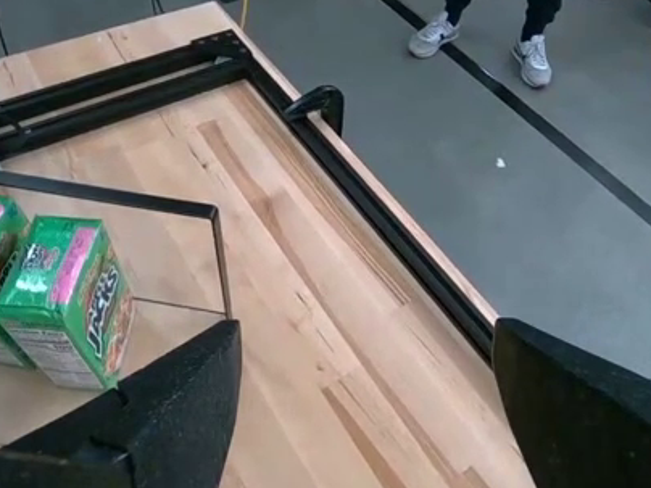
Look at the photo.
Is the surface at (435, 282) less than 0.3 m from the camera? Nope
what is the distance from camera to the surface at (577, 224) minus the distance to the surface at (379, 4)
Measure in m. -0.69 m
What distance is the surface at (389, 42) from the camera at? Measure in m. 2.19 m
